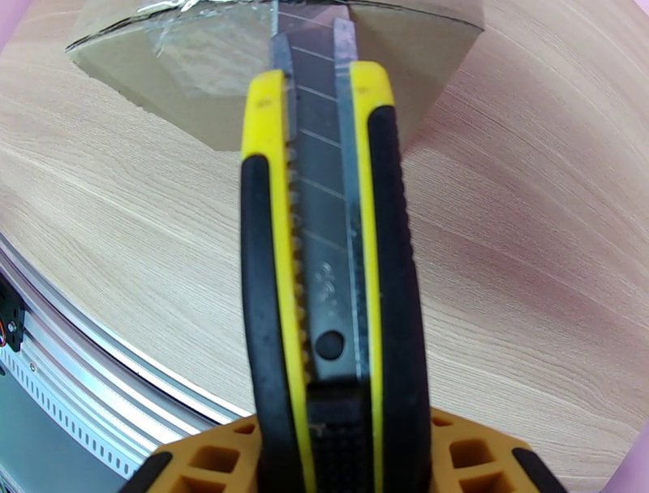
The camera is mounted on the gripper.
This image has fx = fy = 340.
Operator: How far is the spot at pixel <343, 240> from where the picture was taken (cm)? Write numbers in words.
Robot: six centimetres
Operator: Compute the depth of the spot at pixel <582, 166> in camera coordinates. (in cm) Write numbers in words.
Robot: twenty-three centimetres
Operator: Report the depth value at the spot at pixel <492, 307>. (in cm) Write numbers in words.
Robot: twenty-four centimetres
Operator: Give the depth of the spot at pixel <428, 181> relative to the camera. (in cm) Write numbers in words.
Robot: twenty-three centimetres
Operator: How far is the spot at pixel <602, 136> from where the picture was taken (cm)? Write numbers in words.
Robot: twenty-three centimetres
Operator: Assess if the spot at pixel <612, 244> is at a larger distance from the camera than the spot at pixel <260, 181>.
Robot: yes
Operator: If you measured straight from the spot at pixel <612, 244> to the spot at pixel <582, 166> with a ruler, what would you get (cm)? Write numbers in words.
Robot: eight centimetres
Operator: Work out how far the spot at pixel <343, 240> is from the spot at pixel <428, 181>. (in cm) Write numbers in words.
Robot: nineteen centimetres
